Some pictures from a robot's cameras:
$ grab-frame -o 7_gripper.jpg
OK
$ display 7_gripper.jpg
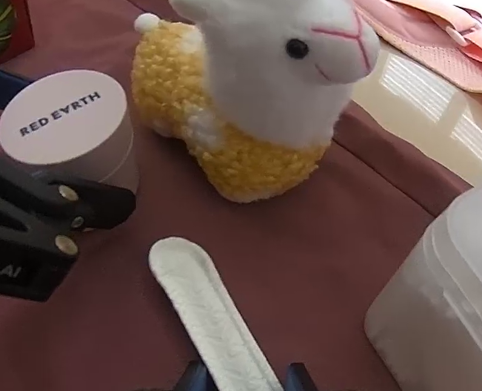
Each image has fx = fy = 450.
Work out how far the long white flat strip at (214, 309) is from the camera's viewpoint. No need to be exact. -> It's 17cm away.
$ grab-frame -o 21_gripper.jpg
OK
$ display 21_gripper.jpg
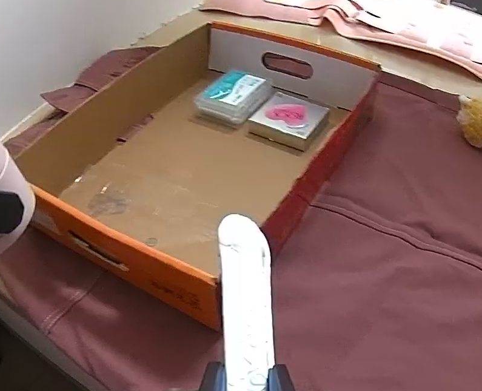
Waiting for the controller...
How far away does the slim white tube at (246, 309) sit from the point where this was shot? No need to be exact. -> It's about 15cm away.
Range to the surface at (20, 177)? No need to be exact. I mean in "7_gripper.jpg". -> 12cm or so.
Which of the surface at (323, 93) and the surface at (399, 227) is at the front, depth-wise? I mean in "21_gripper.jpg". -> The closer one is the surface at (399, 227).
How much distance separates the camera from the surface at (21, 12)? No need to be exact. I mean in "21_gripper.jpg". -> Approximately 49cm.
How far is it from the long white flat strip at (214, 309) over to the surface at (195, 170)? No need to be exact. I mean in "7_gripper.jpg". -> Estimated: 8cm.
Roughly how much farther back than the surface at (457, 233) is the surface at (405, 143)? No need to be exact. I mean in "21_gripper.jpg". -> My estimate is 9cm.
